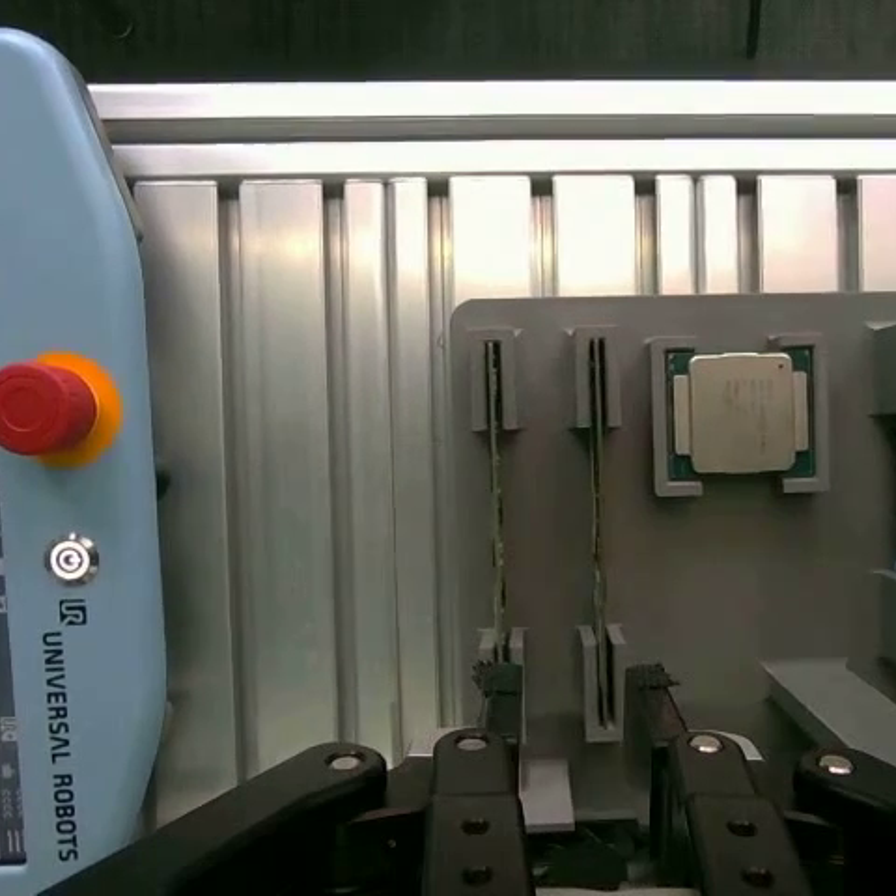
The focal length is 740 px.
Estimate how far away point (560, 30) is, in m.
1.125
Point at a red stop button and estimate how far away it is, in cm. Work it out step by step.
Position in the image: (36, 406)
Edge pixels: (38, 363), (38, 454)
Apparent span = 454 - 363 = 91 px
True span ≈ 2.8 cm
Distance from the camera = focal length * true span / apparent span = 740 * 2.8 / 91 = 22.8 cm
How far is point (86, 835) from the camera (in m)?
0.246
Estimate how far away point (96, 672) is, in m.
0.244
